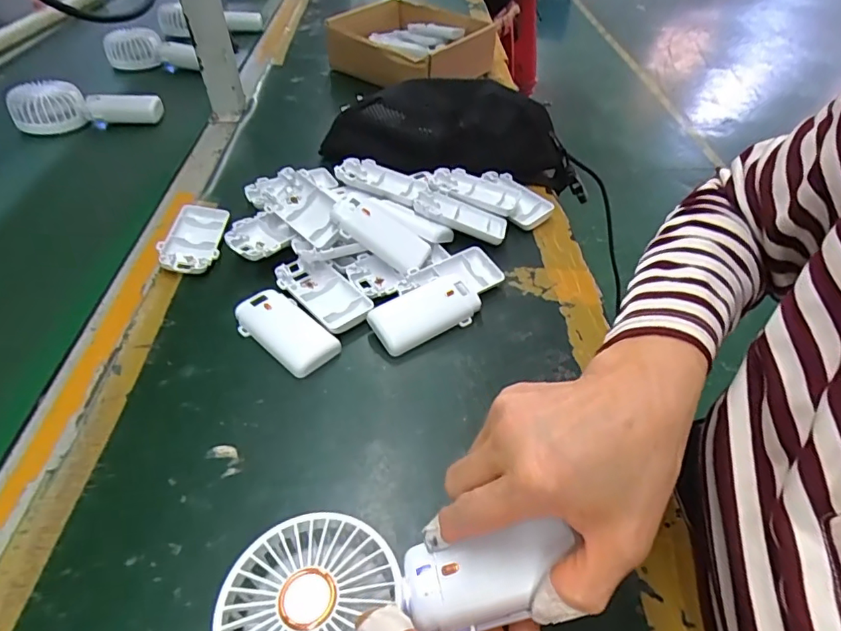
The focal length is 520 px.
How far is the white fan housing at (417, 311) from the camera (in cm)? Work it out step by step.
Edge pixels: (376, 336), (474, 291)
Real size ≈ 8.9 cm
Size in pixels = √((474 - 376)² + (336 - 291)²) = 108 px
Depth = focal length × real size / size in pixels = 520 × 8.9 / 108 = 42.9 cm
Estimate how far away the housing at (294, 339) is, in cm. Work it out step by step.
Edge pixels: (245, 300), (325, 363)
Real size ≈ 8.2 cm
Size in pixels = √((325 - 245)² + (363 - 300)²) = 102 px
Depth = focal length × real size / size in pixels = 520 × 8.2 / 102 = 41.8 cm
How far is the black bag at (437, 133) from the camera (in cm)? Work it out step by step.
Edge pixels: (319, 149), (584, 191)
Real size ≈ 31.3 cm
Size in pixels = √((584 - 319)² + (191 - 149)²) = 268 px
Depth = focal length × real size / size in pixels = 520 × 31.3 / 268 = 60.7 cm
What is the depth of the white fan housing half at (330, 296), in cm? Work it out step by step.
Edge pixels: (283, 264), (355, 326)
Real size ≈ 8.1 cm
Size in pixels = √((355 - 283)² + (326 - 264)²) = 95 px
Depth = focal length × real size / size in pixels = 520 × 8.1 / 95 = 44.3 cm
